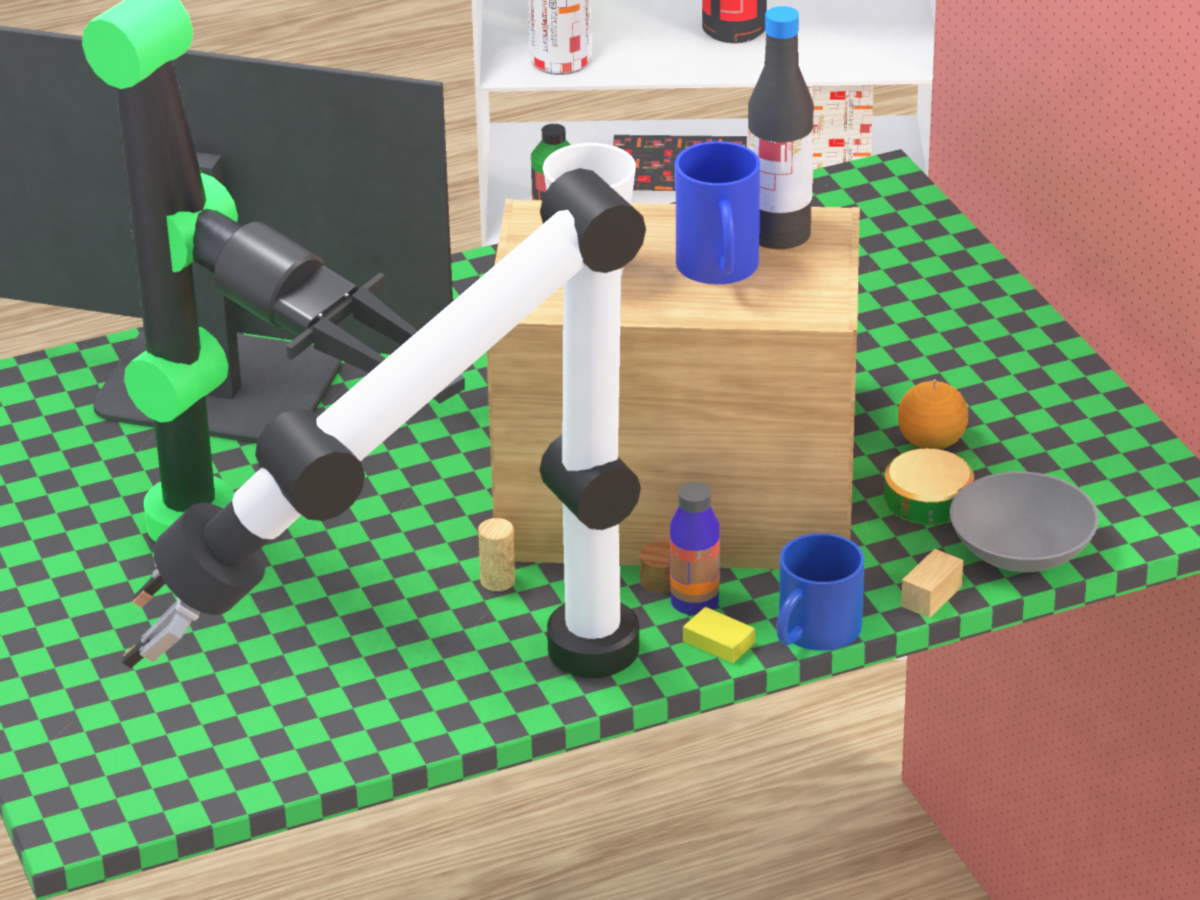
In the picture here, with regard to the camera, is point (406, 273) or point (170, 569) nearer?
point (170, 569)

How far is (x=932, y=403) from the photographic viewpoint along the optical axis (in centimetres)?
349.4

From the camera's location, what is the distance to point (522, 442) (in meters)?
3.315

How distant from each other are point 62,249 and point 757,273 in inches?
29.21

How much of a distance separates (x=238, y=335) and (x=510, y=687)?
2.085ft

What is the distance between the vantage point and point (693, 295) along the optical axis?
3.271 m

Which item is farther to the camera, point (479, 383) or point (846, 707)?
point (846, 707)

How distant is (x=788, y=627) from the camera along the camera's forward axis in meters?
3.283

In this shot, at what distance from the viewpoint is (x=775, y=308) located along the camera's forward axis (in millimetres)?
3252

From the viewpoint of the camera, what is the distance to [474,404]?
3609mm

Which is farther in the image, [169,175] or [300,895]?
[300,895]

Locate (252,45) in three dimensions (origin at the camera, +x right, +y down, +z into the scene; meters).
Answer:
(-0.597, -0.694, 6.163)

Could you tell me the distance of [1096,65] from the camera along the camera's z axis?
3608 millimetres

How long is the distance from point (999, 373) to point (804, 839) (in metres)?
1.029

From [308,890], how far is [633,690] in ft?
4.236

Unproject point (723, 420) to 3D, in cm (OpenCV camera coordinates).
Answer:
(11.3, -2.7, 328.5)

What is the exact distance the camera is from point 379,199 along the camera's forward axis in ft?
11.310
